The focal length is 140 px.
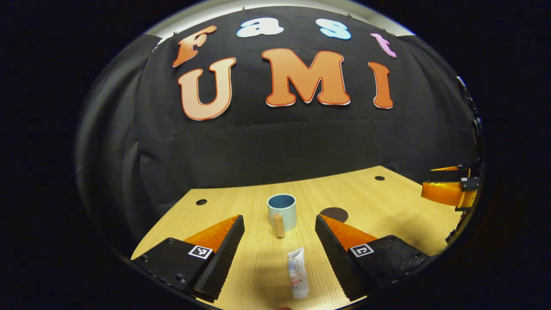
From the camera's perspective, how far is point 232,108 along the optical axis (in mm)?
614

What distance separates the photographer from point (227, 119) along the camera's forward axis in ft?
2.062

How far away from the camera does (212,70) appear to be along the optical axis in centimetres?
53.0

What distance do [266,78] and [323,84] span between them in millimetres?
283

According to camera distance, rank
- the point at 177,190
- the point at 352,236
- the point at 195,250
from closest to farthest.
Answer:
the point at 195,250 → the point at 352,236 → the point at 177,190

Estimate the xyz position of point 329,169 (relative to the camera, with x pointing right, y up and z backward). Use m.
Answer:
(0.305, -0.075, -0.731)

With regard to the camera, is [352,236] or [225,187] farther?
[225,187]

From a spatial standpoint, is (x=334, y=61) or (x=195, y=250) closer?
(x=195, y=250)

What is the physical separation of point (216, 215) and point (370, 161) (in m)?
0.909

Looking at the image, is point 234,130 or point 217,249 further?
point 234,130

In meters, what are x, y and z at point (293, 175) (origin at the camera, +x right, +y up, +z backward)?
(0.099, -0.106, -0.732)

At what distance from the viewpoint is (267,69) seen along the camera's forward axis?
566mm

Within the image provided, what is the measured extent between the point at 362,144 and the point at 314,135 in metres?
0.313

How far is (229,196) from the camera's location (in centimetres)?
64.5

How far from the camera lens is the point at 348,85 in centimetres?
55.5

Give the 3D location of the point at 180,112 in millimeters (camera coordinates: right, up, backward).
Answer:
(-531, 289, -594)

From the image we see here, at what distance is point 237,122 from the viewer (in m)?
0.639

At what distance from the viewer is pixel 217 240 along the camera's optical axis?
0.277 feet

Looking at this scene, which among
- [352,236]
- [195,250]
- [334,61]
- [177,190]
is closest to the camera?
[195,250]

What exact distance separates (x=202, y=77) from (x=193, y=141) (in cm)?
40.8

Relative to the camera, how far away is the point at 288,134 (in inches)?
26.39

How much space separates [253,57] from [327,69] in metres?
0.385

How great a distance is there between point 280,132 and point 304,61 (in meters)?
0.453
